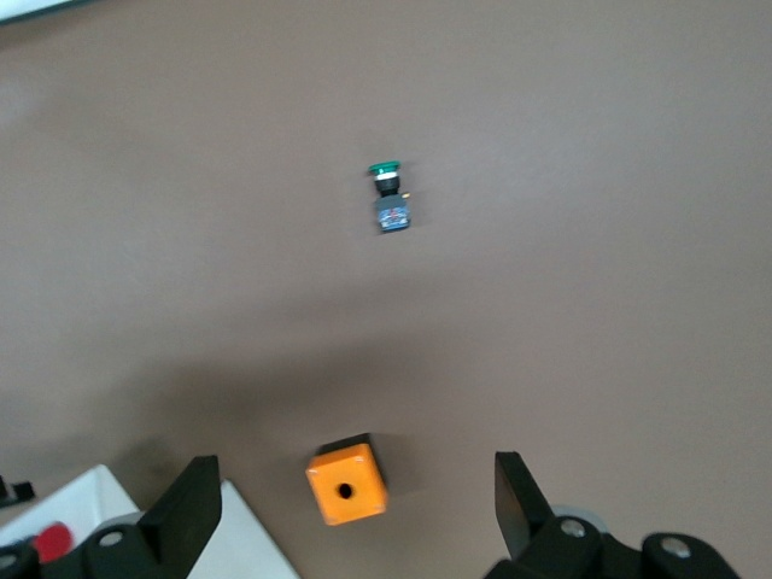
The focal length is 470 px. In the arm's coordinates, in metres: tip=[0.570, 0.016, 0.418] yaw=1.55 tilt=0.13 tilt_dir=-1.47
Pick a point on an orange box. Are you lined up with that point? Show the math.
Orange box: pixel (344, 475)
Going straight down, the gripper lands at: (419, 294)
Offset right in the image: about -0.088 m
Offset up in the image: about -0.212 m
Image right, in the arm's axes = (cos(yaw), sin(yaw)) = (cos(1.55), sin(1.55)) = (0.021, 1.000)
Image up, in the arm's axes = (-sin(yaw), cos(yaw)) = (-1.000, 0.021)
Move = offset right * image right + offset up * image up = -0.088 * (0.021, 1.000) + (-0.212) * (-1.000, 0.021) = (0.210, -0.092) m
Goal = tip + move = (0.570, 0.016) + (0.210, -0.092) = (0.780, -0.076) m
Distance to move = sqrt(0.210^2 + (-0.092)^2) = 0.229 m
Lined up (within 0.02 m)? 0.229 >= 0.02, so no
